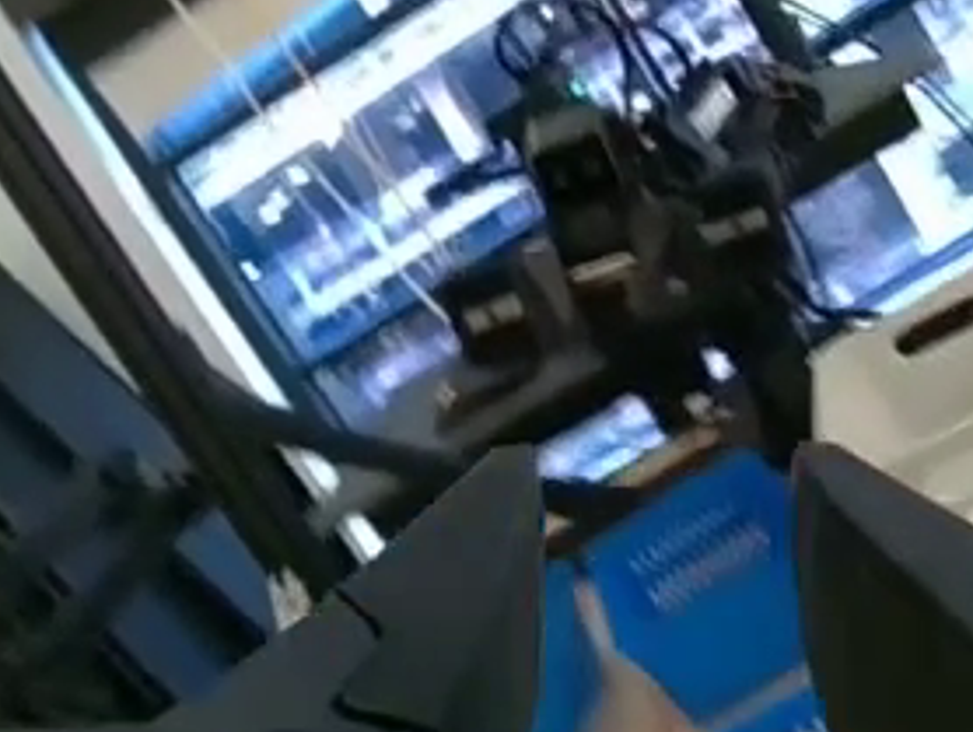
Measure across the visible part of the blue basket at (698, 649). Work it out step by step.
True span ≈ 10.8 cm
Opposite edges: (662, 497), (772, 680)
Apparent span = √((772 − 662)² + (680 − 497)²) = 214 px
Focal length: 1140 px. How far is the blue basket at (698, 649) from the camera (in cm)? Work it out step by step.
Depth = focal length × true span / apparent span = 1140 × 10.8 / 214 = 57.5 cm
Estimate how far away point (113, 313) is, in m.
0.72
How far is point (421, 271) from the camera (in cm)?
350.2
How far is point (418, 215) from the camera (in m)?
3.46
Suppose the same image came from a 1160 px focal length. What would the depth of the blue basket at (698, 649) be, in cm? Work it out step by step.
Depth = focal length × true span / apparent span = 1160 × 10.8 / 214 = 58.5 cm
